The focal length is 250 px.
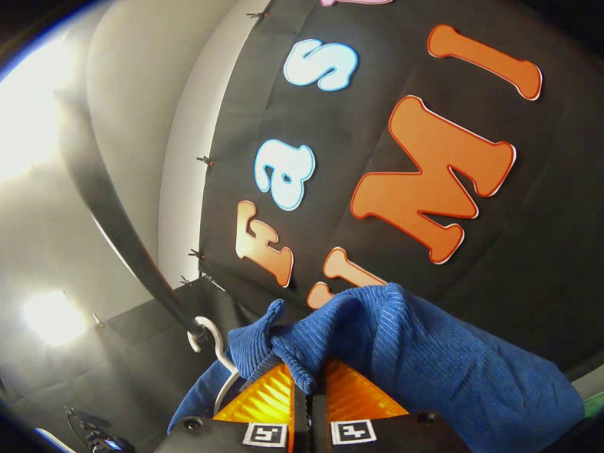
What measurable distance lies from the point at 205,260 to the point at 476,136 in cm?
113.5

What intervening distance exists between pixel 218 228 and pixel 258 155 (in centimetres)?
39.9

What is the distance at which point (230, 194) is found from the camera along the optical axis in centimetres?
91.5

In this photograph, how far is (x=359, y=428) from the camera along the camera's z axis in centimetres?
5.3

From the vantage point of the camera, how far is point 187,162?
112.5cm

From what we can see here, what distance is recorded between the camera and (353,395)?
82 mm

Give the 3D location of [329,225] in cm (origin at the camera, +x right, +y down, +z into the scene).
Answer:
(7.5, -0.3, 67.7)

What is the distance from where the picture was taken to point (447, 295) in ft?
1.728

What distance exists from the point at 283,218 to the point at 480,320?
680 millimetres

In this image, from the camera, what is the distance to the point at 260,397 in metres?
0.082

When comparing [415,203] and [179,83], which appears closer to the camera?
[415,203]

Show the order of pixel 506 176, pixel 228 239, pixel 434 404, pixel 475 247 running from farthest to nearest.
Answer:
pixel 228 239
pixel 475 247
pixel 506 176
pixel 434 404

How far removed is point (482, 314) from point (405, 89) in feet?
2.209

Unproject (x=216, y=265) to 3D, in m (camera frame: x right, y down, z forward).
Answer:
(-0.371, 0.187, 1.009)

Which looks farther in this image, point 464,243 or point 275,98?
point 275,98

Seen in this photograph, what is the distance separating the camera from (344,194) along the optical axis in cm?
62.8

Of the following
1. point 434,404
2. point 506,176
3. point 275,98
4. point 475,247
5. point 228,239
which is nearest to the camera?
point 434,404

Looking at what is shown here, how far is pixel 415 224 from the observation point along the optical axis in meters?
0.528

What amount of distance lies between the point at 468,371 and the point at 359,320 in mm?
90

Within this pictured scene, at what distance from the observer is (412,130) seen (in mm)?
480

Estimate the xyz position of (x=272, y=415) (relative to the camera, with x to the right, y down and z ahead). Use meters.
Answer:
(-0.012, 0.083, 0.069)

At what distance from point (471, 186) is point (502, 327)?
0.457m

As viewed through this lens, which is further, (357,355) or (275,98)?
(275,98)
